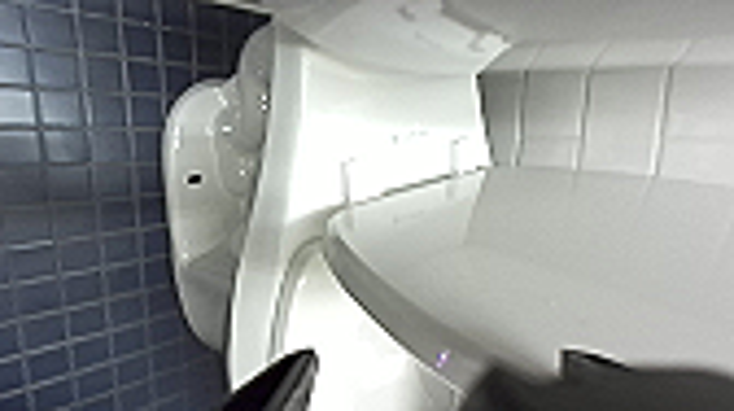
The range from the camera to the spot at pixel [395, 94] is thirty-eight centimetres.
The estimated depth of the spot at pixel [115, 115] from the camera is fifty-nine centimetres.
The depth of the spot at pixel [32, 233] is fifty-three centimetres.
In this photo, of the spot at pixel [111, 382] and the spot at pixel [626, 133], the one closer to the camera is the spot at pixel [626, 133].
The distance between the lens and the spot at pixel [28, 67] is fifty-one centimetres.
